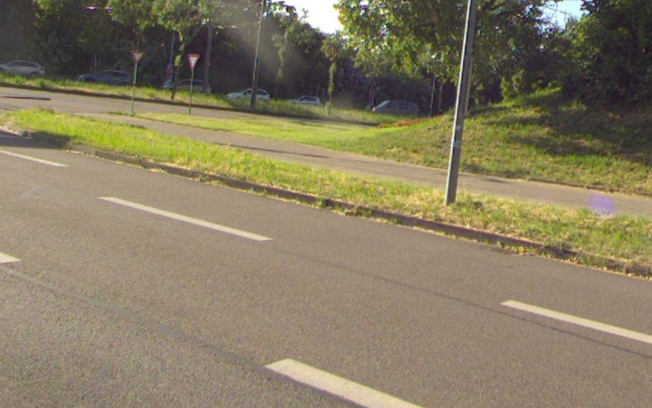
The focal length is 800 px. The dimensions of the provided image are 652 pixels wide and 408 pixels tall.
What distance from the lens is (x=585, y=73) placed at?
75.2 ft

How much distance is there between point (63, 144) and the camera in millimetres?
17554

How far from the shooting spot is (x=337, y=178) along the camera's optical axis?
1510 centimetres

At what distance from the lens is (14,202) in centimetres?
994

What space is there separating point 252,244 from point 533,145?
13671 mm

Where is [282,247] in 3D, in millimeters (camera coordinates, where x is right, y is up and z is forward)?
(-445, -449, 8828)

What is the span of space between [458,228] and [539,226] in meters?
1.19

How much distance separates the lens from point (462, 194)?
13.9 meters

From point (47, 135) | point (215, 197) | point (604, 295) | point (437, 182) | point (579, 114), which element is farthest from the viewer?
point (579, 114)

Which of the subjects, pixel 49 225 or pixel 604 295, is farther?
pixel 49 225

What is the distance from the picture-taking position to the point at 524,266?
9.35 meters

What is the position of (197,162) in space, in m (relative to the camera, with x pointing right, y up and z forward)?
(-2.35, 0.77, 15.27)

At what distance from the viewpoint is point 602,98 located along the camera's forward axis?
2214cm

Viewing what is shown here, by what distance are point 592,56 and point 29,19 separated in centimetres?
6041

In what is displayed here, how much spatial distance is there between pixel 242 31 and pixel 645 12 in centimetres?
6067

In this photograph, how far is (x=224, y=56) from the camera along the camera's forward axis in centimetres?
8014

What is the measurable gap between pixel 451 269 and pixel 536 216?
375 centimetres

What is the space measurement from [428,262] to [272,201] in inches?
171

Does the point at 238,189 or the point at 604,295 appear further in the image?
the point at 238,189

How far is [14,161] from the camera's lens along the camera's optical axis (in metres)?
14.2

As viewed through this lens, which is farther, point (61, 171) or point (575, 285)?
point (61, 171)

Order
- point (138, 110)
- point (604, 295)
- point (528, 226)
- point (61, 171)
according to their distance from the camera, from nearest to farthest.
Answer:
point (604, 295)
point (528, 226)
point (61, 171)
point (138, 110)

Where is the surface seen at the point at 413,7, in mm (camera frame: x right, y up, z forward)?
(2500, 5367, 22174)
